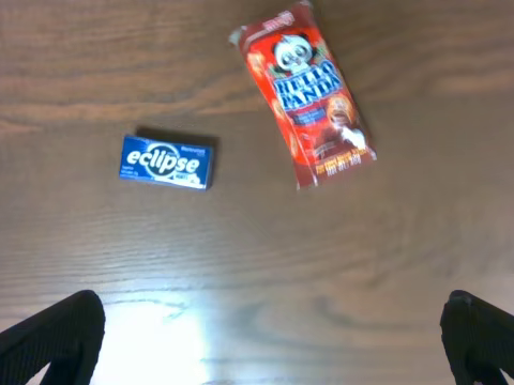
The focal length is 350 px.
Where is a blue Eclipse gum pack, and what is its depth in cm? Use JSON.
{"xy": [159, 162], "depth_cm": 29.9}
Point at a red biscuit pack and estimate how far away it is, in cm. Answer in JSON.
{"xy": [280, 43], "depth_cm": 27.6}
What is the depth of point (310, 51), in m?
0.278
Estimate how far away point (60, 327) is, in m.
0.075
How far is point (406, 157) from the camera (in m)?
0.329
